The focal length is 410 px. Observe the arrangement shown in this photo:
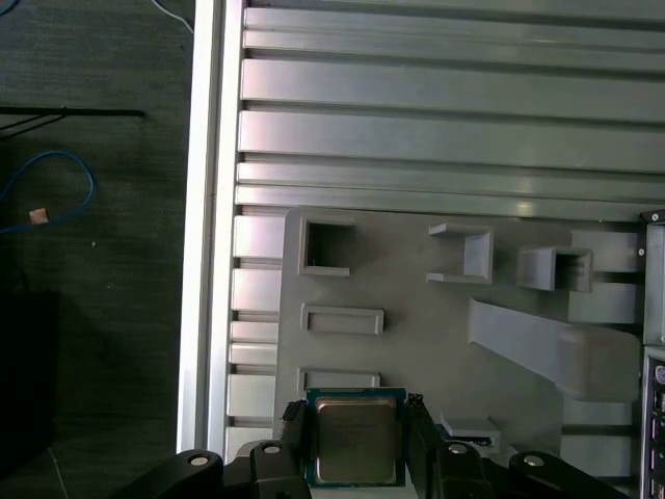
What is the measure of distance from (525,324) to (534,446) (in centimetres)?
13.9

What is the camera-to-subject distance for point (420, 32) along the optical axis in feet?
1.032

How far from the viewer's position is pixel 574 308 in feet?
1.037

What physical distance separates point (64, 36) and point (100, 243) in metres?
0.598

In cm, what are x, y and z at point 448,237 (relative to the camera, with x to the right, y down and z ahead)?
(8.6, -1.3, 30.5)

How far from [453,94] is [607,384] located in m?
0.231

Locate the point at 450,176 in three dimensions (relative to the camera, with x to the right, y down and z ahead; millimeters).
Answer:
(90, -60, 314)

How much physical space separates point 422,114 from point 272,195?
0.130 m

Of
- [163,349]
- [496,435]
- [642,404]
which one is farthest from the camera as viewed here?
[163,349]

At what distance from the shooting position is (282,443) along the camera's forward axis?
0.366 feet

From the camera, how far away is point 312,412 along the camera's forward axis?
149 mm

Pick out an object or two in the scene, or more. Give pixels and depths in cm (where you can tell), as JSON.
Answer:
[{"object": "blue cable", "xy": [90, 184]}, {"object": "grey fixture tray", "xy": [416, 332], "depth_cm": 30.5}, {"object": "cpu", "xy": [356, 438], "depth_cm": 14.8}, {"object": "slatted metal table", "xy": [416, 104], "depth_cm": 31.3}]

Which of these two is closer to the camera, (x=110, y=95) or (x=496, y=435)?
(x=496, y=435)

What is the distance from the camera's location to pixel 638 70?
31.9cm

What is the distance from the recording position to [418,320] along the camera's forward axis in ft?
1.002

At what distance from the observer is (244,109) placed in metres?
0.313

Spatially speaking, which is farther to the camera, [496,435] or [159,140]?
[159,140]

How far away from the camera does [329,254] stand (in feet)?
0.997
